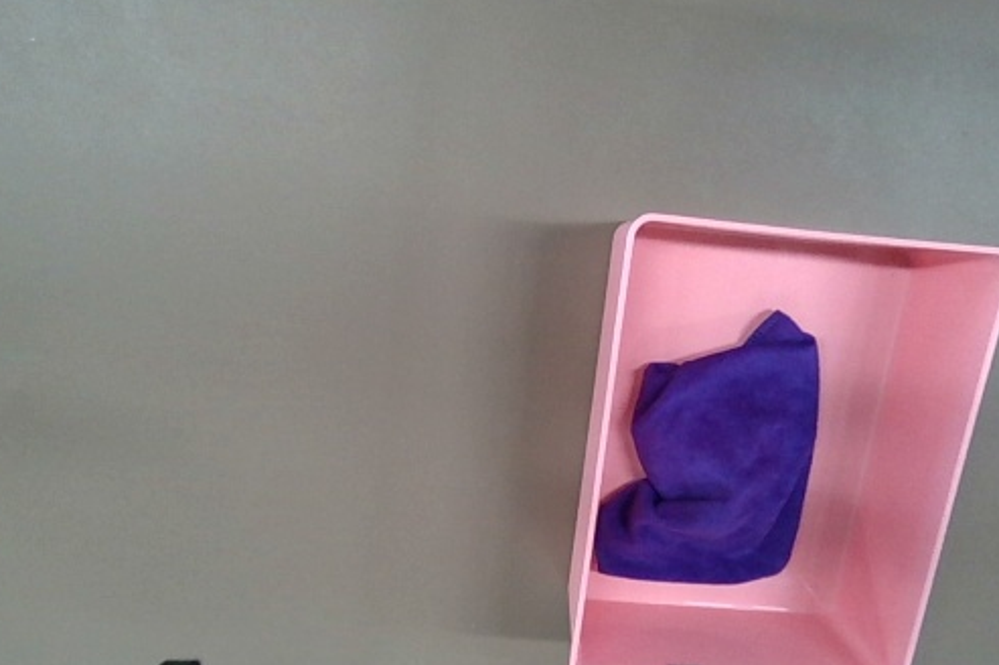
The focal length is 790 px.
Prompt: Give me the width of the cloth, please.
Response: 13.6 centimeters

